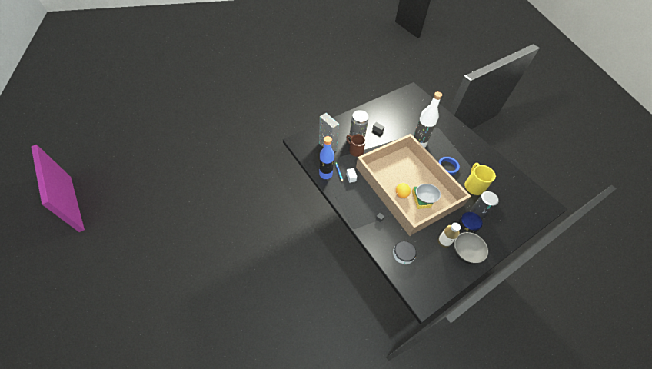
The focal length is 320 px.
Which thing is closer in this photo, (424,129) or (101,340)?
(424,129)

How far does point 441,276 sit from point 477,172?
517 mm

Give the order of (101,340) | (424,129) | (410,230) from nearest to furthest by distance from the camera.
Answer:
(410,230) < (424,129) < (101,340)

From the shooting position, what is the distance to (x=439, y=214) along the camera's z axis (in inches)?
50.97

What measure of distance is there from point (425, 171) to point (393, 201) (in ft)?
0.968

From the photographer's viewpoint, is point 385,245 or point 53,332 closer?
point 385,245

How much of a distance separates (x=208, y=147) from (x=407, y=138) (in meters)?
1.601

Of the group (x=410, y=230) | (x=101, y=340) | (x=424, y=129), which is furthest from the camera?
(x=101, y=340)

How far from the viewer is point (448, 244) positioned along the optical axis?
1.252 metres

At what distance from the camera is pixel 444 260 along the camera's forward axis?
1.248 m

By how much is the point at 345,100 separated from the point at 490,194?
5.910ft

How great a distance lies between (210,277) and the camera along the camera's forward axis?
1904 millimetres

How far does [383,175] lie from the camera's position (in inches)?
57.85

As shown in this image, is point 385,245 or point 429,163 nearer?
point 385,245

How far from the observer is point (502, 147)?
8.431 feet

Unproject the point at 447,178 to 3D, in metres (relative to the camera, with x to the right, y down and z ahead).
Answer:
(0.530, -0.025, 1.406)

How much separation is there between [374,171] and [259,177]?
1102mm

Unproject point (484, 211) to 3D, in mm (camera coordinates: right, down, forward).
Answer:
(641, 107, 1299)

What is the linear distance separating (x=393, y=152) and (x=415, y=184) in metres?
0.203

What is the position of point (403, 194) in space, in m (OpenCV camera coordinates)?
(0.327, 0.044, 1.360)

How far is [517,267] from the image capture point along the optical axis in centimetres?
102.2

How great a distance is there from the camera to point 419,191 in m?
1.372

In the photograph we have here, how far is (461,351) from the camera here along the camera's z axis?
172.2cm
